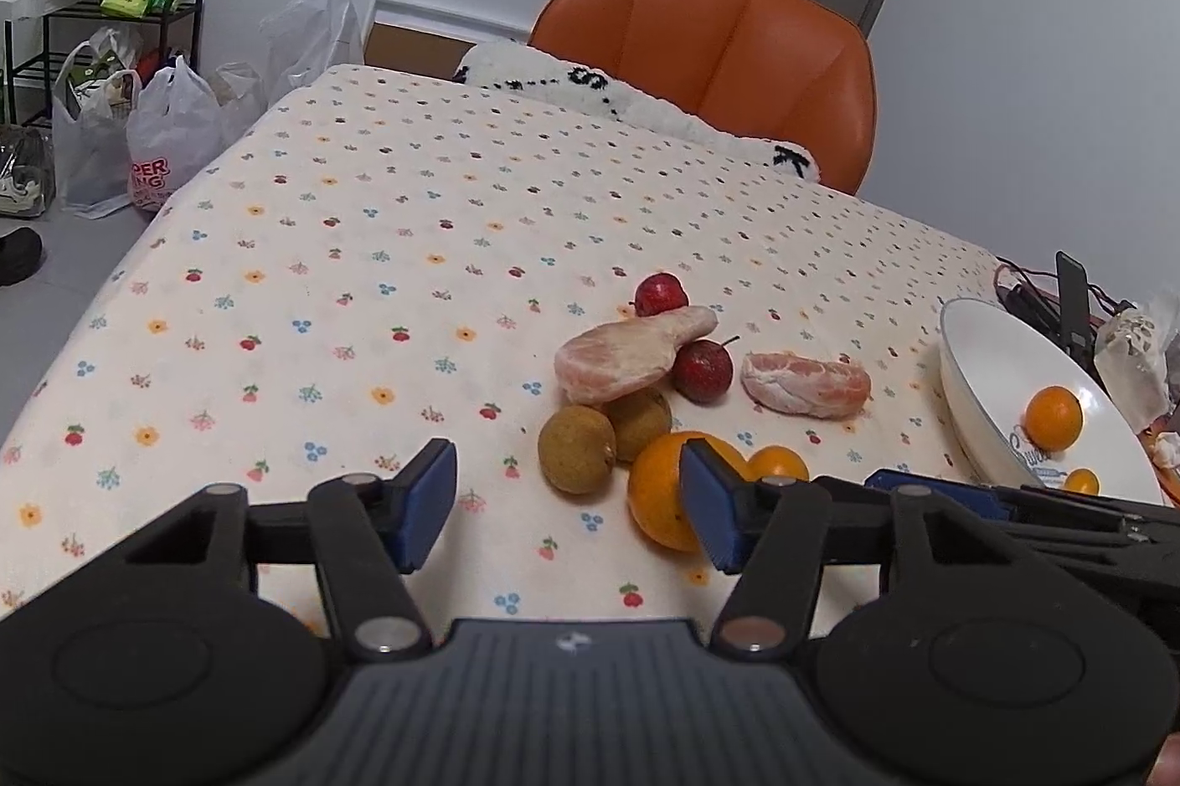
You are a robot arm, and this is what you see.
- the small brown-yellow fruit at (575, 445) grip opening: 2.4 cm
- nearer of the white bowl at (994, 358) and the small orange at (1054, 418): the small orange
